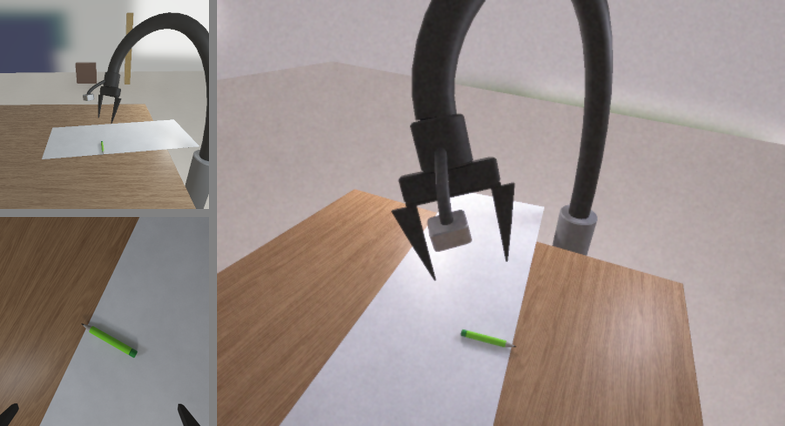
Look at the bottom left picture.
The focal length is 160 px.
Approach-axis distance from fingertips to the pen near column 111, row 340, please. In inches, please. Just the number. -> 4.5
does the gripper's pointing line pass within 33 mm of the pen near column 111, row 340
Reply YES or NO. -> YES
